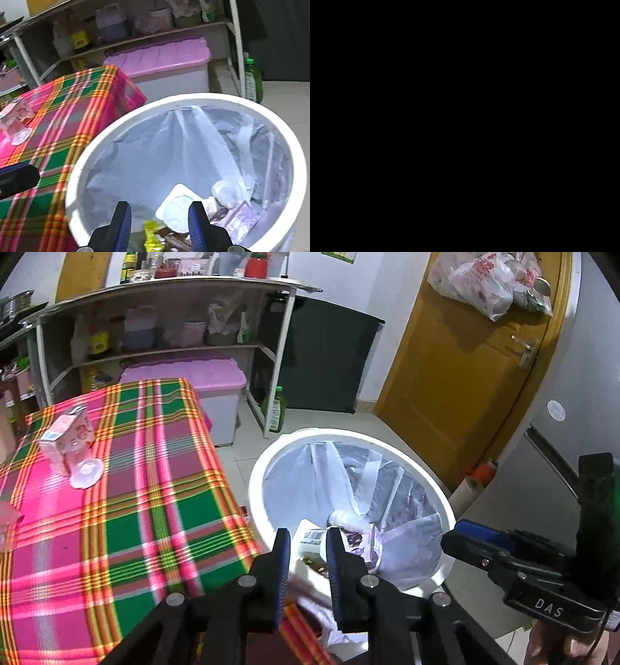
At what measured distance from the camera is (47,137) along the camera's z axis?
34.4cm

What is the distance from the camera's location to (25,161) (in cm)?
30.9

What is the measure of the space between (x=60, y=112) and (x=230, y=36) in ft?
3.457

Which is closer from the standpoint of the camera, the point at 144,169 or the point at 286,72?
the point at 144,169

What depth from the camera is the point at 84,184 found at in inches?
9.45

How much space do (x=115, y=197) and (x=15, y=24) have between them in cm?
134.8

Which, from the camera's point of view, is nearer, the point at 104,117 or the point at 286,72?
the point at 104,117

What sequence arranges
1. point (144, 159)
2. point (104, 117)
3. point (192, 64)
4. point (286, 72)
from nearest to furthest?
point (144, 159) → point (104, 117) → point (192, 64) → point (286, 72)

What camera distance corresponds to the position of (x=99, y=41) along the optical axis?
125.9 centimetres

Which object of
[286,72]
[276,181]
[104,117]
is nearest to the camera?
[276,181]

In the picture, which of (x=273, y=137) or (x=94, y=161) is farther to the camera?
(x=94, y=161)

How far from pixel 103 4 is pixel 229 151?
3.942 ft

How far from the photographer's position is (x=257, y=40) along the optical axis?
110.3cm

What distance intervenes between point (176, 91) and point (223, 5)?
0.604m

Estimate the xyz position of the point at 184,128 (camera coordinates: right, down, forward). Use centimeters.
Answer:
(4.2, 0.4, 31.8)

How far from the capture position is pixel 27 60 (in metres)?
1.001

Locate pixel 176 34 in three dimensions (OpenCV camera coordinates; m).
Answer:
(0.114, -0.501, 1.172)

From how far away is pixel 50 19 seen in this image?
1157 mm

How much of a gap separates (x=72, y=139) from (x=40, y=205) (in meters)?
0.114

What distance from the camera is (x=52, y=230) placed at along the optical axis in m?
0.195

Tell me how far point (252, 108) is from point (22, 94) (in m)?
1.211

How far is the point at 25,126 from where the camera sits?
1.308ft

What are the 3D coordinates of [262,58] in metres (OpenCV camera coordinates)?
(0.600, -0.394, 1.148)
